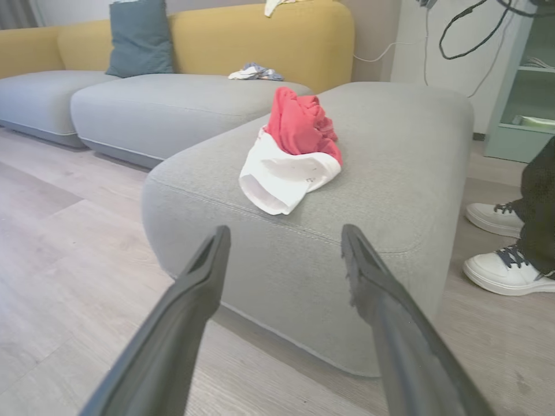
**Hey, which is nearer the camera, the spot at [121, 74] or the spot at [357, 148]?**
spot at [357, 148]

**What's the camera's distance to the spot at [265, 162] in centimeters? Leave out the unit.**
39.6

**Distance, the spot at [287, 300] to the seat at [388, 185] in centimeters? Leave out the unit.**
22.6

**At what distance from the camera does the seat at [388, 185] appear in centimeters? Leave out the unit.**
41.4

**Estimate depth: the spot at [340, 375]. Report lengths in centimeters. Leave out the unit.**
53.4

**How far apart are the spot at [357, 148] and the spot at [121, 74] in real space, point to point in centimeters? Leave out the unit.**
170.5

